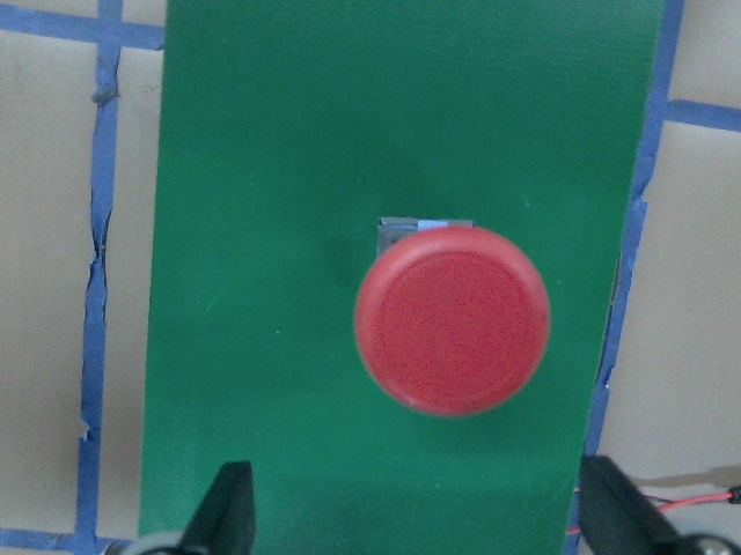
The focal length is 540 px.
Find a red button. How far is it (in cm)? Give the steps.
Pixel: (454, 311)
Endpoints: (354, 320), (549, 320)
Span in the image = 549 - 354 = 195 px
Real span ~ 4.5 cm
Depth = focal length * real span / span in the image = 540 * 4.5 / 195 = 12.5 cm
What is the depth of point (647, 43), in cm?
16.8
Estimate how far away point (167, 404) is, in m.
0.177
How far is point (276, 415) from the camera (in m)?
0.182
